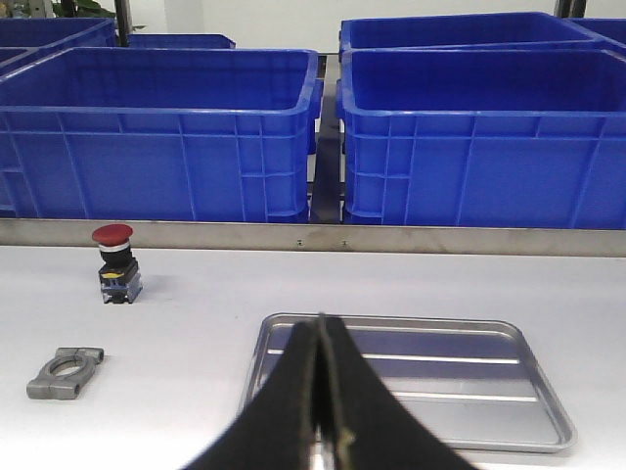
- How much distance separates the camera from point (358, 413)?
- Around 2.9 in.
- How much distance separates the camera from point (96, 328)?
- Around 17.8 in.
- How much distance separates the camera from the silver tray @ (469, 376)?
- Around 15.0 in.
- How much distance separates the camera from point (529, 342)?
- Around 16.7 in.
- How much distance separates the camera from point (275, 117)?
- Around 20.5 in.
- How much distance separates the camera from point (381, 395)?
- Around 3.2 in.
